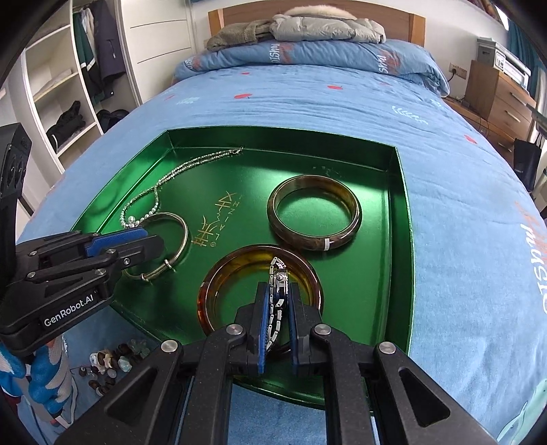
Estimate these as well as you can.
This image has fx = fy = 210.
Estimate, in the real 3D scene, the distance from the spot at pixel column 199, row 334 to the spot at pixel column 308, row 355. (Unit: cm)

7.9 centimetres

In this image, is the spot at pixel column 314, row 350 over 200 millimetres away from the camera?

nope

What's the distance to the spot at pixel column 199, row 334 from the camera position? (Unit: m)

0.116 metres

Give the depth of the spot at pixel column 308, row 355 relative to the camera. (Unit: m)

0.070 metres

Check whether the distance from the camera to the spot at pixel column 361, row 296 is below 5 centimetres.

nope

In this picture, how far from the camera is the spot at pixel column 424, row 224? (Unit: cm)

15.9 centimetres

